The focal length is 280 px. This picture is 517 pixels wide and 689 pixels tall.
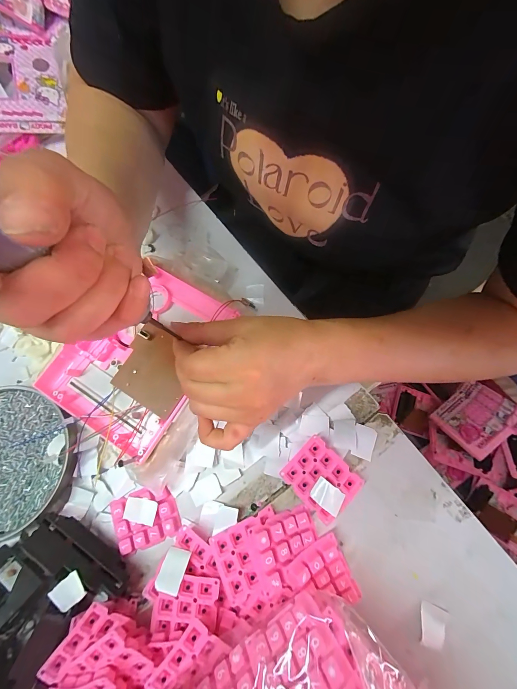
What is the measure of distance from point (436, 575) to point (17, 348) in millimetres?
474

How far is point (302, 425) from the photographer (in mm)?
281

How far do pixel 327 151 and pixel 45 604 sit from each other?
16.82 inches

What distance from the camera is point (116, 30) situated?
216 millimetres

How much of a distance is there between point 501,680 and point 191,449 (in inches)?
12.00

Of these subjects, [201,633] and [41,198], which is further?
[201,633]

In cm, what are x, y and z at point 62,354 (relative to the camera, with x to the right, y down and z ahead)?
(-18.9, 1.0, 27.3)

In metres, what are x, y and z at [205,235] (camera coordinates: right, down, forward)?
(-0.066, -0.138, 0.358)

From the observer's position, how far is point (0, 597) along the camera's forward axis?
0.226 meters

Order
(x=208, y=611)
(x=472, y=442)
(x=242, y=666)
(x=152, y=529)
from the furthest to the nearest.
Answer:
(x=472, y=442)
(x=152, y=529)
(x=208, y=611)
(x=242, y=666)

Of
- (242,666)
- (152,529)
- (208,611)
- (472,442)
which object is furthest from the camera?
(472,442)

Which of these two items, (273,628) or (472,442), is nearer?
(273,628)

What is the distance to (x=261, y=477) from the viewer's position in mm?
276

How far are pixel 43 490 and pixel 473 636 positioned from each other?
38.9 cm

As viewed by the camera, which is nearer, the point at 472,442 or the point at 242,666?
the point at 242,666

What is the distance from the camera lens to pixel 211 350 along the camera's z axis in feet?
0.622

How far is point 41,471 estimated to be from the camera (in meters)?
0.279

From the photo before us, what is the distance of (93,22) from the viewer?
0.225 metres

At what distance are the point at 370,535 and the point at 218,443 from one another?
164 millimetres

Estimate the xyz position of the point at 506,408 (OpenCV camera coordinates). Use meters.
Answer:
(0.725, 0.186, 0.828)

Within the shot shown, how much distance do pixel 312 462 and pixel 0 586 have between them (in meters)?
0.276

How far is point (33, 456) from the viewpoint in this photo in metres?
0.282

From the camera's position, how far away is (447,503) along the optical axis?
255mm
